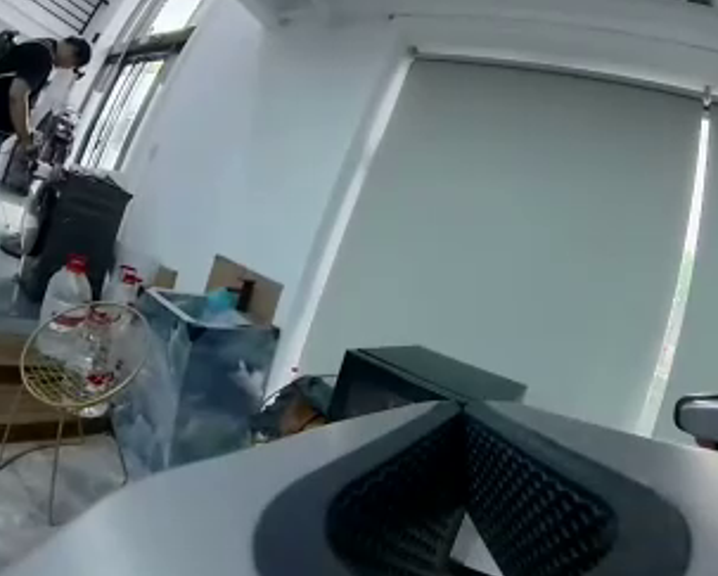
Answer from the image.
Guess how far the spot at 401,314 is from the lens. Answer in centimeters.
approximately 180.4 cm
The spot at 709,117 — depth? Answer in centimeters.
approximately 104.1 cm
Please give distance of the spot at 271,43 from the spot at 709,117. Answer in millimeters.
approximately 2855 mm
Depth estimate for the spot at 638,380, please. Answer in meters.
approximately 1.239 m
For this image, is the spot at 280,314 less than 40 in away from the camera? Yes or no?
no
